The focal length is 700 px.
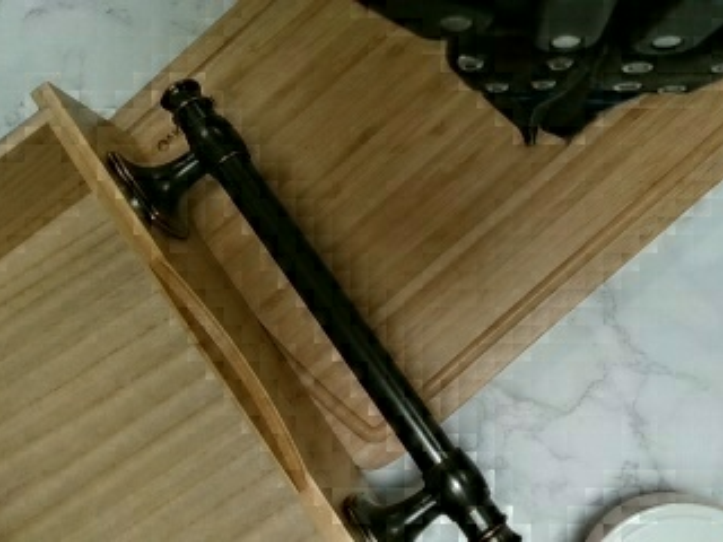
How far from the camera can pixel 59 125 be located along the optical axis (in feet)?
1.268

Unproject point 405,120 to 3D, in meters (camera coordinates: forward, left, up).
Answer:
(0.453, -0.029, 0.098)

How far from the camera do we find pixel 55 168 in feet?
1.400

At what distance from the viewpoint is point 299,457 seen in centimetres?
34.7

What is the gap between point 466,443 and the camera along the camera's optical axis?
43.6cm

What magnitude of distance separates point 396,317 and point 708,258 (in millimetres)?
197

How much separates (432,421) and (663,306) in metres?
0.169

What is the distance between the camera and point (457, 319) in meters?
0.433

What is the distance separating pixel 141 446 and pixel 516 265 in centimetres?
26.5

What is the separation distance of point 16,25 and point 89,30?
5.5 centimetres

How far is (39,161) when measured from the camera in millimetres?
410

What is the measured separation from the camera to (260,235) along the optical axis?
396 mm

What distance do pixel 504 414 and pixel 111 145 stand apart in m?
0.290

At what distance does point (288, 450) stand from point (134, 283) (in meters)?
0.181

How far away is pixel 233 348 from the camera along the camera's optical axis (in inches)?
14.72

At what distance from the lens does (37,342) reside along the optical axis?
0.473 metres

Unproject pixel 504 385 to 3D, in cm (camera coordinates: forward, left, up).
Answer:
(43.6, -9.0, -7.2)

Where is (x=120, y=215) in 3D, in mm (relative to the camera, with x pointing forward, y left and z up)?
(378, 127, 29)
